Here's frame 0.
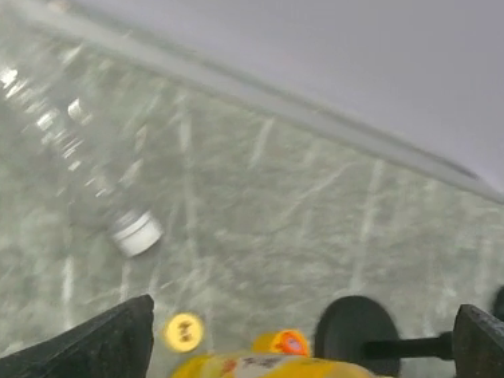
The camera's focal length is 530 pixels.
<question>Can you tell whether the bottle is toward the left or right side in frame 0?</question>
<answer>Left.</answer>
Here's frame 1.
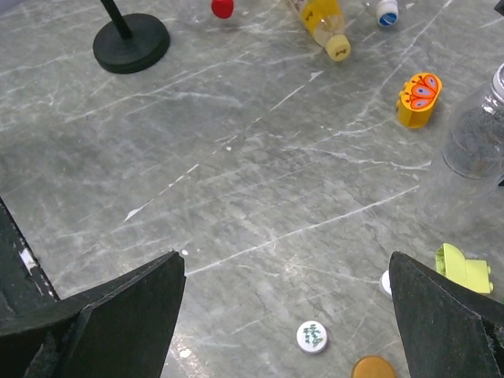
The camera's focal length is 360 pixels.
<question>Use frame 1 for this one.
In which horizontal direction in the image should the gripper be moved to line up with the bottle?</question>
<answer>Right.</answer>
